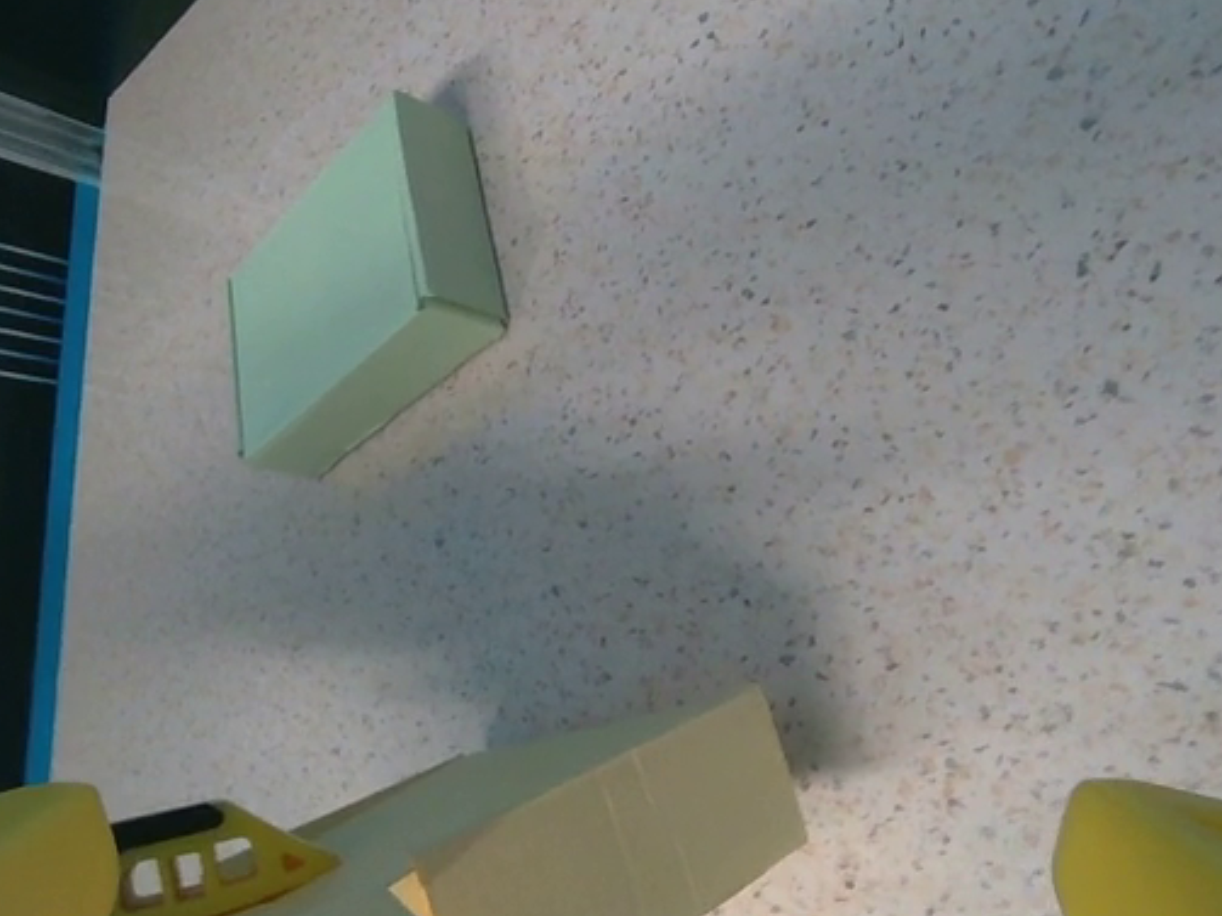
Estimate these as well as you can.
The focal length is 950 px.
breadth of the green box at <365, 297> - 15.9 cm
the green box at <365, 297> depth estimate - 38.2 cm
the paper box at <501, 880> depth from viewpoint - 18.6 cm
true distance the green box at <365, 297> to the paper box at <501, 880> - 25.7 cm
